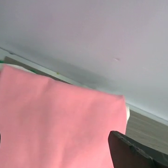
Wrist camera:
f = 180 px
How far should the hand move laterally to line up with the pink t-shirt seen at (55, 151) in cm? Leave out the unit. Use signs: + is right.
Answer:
-0.3
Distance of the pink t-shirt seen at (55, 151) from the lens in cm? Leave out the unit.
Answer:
25.1
